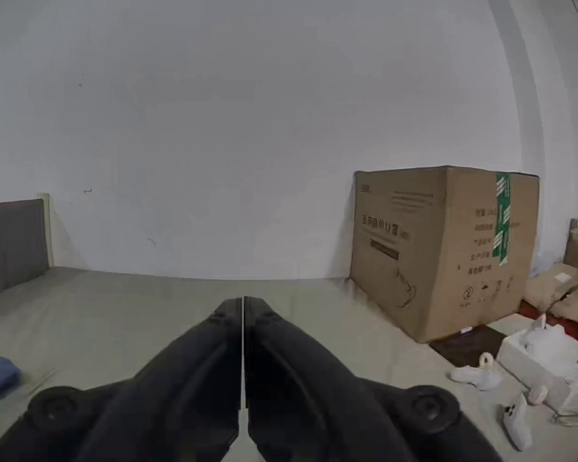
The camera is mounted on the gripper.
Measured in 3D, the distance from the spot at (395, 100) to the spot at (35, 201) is 1828 millimetres.
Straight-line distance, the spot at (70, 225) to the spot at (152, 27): 1080 millimetres.
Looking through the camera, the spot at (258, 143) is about 1082 millimetres away.
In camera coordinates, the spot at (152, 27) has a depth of 873 millimetres.
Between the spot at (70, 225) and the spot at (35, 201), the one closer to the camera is the spot at (35, 201).
